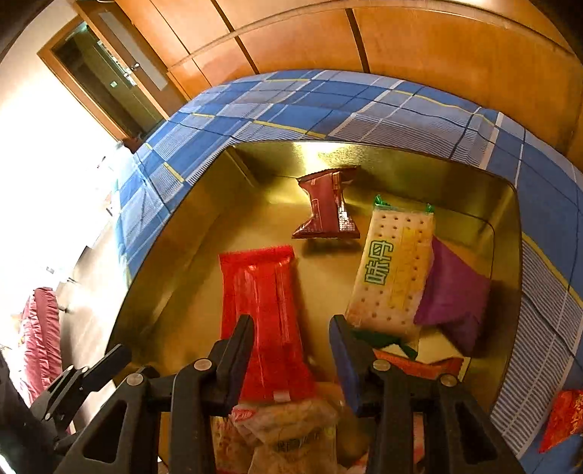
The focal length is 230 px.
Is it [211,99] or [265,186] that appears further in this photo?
[211,99]

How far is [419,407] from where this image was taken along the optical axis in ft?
0.182

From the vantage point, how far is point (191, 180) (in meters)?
0.333

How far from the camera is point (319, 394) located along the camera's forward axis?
108mm

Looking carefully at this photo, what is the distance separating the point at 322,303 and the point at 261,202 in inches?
5.04

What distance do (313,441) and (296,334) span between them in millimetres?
67

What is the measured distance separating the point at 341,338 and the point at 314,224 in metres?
0.098

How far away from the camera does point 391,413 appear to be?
1.86 inches

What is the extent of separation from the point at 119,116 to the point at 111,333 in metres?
4.165

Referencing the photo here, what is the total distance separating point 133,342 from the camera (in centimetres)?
18.9

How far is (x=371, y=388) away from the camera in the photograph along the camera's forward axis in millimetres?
64

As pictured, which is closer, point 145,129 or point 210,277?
point 210,277

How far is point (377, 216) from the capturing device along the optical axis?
161mm

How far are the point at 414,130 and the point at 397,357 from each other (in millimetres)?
234

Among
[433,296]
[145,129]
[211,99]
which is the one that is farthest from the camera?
[145,129]

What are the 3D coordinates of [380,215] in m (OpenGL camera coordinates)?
(0.064, 0.016, -0.160)

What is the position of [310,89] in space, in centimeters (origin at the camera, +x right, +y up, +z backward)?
(3.4, 26.4, -35.6)

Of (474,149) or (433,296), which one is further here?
(474,149)

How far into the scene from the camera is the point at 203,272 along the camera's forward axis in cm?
22.2

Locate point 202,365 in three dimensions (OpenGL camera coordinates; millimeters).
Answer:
(-32, -45, -70)

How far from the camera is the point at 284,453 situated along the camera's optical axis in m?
0.083

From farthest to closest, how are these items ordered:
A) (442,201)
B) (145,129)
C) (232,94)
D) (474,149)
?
(145,129) > (232,94) > (474,149) > (442,201)

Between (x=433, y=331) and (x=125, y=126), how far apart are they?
430.4 cm
